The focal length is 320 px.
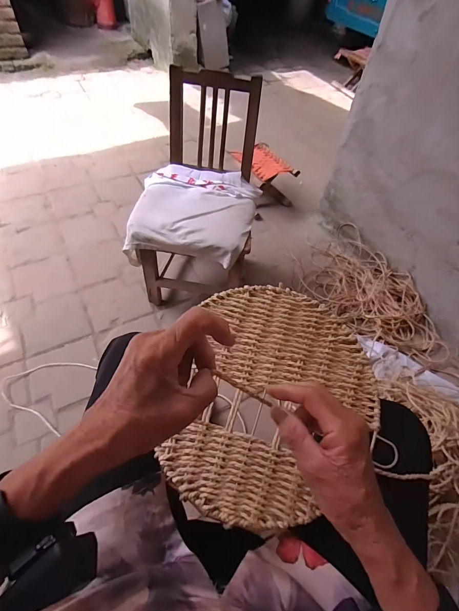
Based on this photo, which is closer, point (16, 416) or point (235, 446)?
point (235, 446)

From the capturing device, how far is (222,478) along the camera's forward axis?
1.202 ft

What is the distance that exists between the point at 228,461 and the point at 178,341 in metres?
0.211

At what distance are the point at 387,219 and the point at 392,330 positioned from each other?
1.299 ft

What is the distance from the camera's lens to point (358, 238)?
1.332 meters

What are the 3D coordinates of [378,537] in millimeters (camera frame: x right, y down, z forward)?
(113, 176, 246)

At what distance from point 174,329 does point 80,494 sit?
0.247 meters

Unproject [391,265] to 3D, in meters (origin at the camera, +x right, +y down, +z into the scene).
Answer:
(0.623, -0.155, 1.245)

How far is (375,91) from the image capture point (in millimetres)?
1028

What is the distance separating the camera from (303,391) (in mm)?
293

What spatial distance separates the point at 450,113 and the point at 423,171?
0.158m

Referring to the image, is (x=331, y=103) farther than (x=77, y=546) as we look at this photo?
Yes

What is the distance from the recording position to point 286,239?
1.445m

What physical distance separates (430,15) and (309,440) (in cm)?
112.6

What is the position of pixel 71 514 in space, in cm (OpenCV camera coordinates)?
(-16.4, 21.7, 33.6)

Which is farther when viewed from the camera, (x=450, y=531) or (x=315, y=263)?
(x=315, y=263)

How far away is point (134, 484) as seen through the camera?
36.4cm

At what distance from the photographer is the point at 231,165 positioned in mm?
1531

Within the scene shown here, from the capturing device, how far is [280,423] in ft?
0.972

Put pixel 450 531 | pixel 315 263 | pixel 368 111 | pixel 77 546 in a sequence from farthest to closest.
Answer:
pixel 315 263 > pixel 368 111 > pixel 450 531 > pixel 77 546

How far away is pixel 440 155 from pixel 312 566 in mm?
1067

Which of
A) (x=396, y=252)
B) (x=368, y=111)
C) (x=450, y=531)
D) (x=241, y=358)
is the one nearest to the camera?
(x=241, y=358)

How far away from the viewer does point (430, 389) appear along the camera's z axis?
100.8cm
